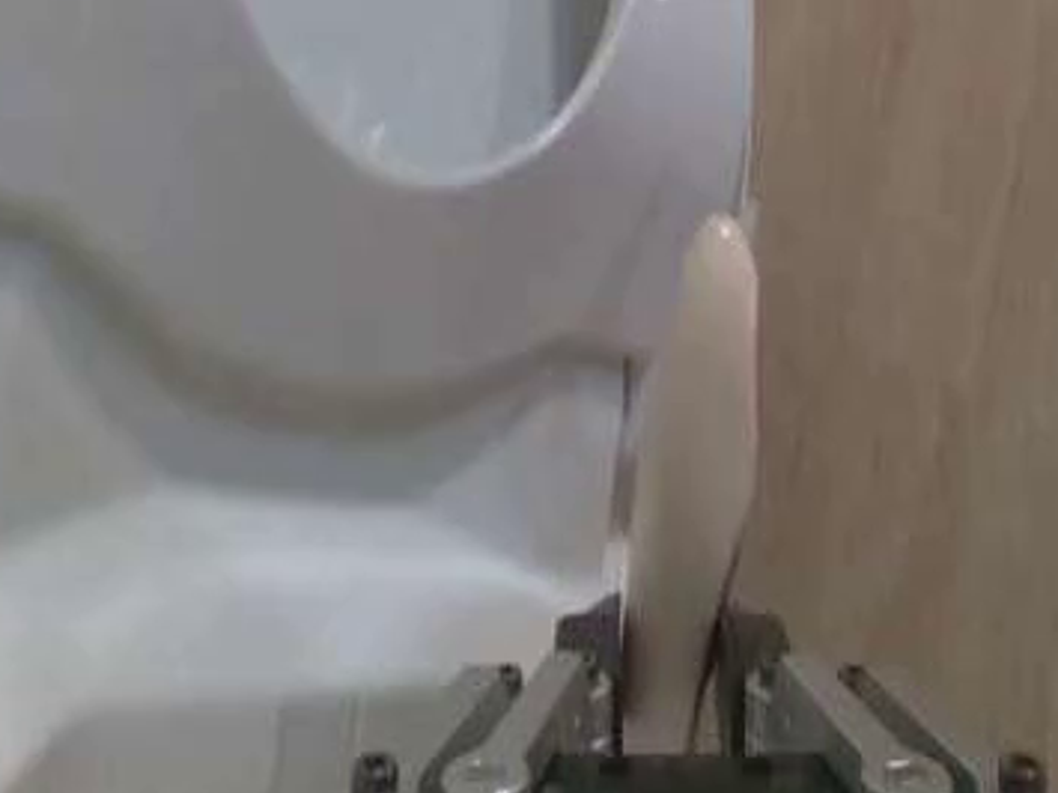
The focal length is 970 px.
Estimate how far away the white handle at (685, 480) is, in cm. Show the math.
Real size ≈ 2.4 cm
Endpoints: (637, 477), (756, 485)
Apparent size = √((756 − 637)² + (485 − 477)²) = 119 px
Distance = focal length × real size / apparent size = 970 × 2.4 / 119 = 19.6 cm
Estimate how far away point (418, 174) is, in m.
0.374
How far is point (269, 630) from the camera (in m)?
0.350
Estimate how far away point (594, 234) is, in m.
0.436
